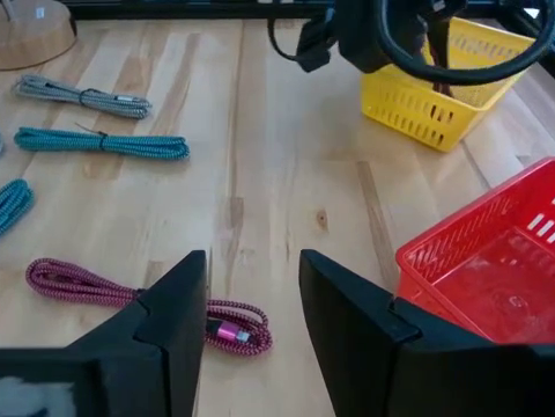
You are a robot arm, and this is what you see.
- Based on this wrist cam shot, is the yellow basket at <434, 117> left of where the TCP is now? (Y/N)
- N.
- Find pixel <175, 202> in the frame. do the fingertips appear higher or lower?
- Lower.
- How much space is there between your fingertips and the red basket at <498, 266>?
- 0.227m.
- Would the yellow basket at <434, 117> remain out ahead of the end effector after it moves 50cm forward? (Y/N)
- N.
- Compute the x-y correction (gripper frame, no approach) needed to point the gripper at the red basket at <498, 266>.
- 0.174m to the right / 0.071m down.
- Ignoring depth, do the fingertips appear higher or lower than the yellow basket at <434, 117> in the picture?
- Lower.
